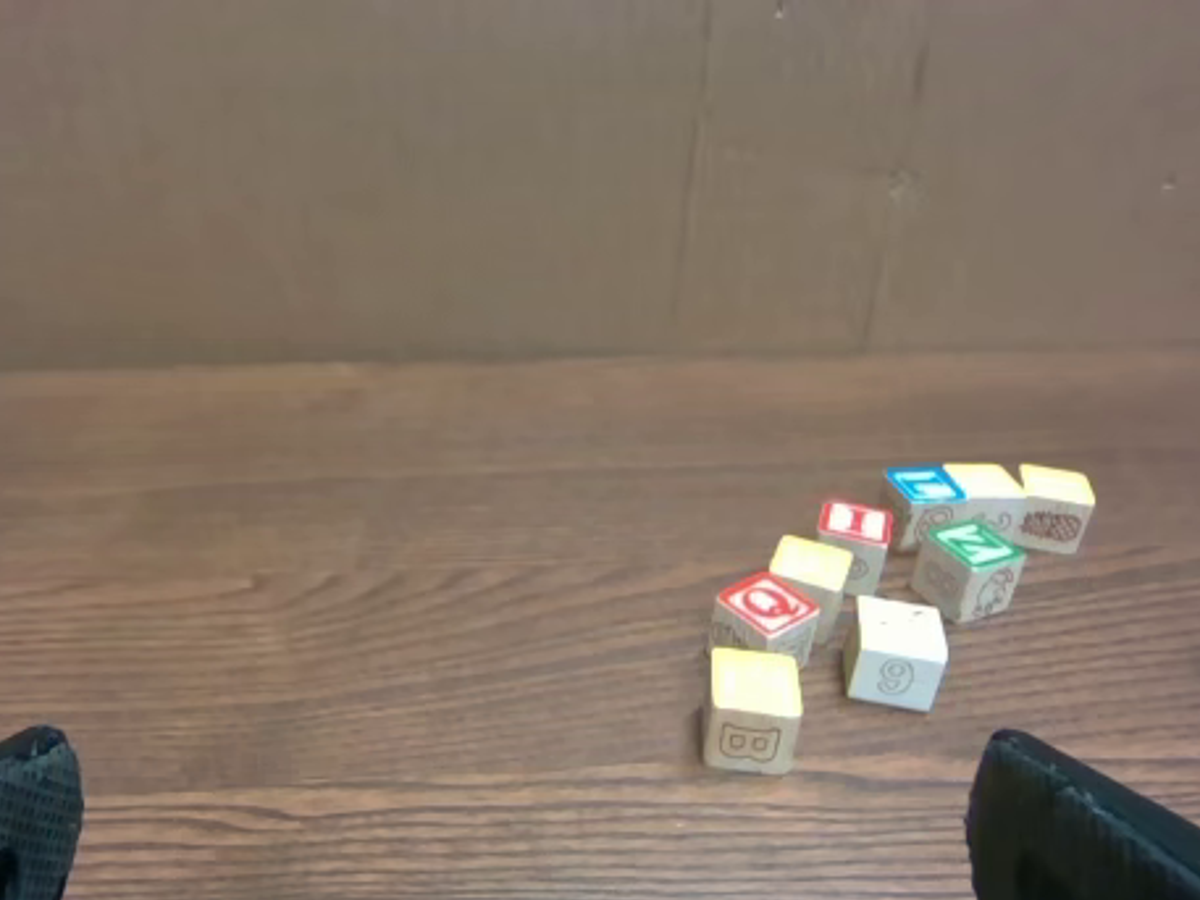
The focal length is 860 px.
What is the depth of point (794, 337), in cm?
62.9
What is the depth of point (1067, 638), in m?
0.361
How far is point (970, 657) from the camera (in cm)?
35.1
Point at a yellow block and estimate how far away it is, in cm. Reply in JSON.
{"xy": [762, 701], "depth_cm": 29.0}
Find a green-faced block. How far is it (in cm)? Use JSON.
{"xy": [972, 568], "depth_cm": 35.5}
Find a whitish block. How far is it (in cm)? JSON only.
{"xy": [896, 652], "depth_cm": 31.3}
